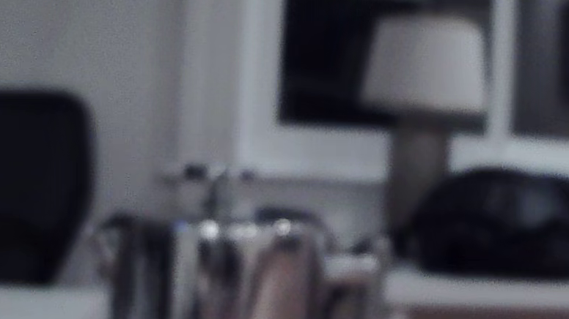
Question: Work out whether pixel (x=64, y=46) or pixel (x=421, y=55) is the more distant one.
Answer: Pixel (x=64, y=46).

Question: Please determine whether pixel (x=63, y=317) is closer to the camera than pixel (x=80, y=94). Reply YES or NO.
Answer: YES.

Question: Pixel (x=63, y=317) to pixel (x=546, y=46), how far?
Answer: Approximately 1.17 m.

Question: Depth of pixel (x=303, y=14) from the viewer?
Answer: Approximately 1.64 m.

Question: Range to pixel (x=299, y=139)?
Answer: Approximately 1.62 m.

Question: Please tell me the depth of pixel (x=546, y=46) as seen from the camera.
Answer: Approximately 1.68 m.

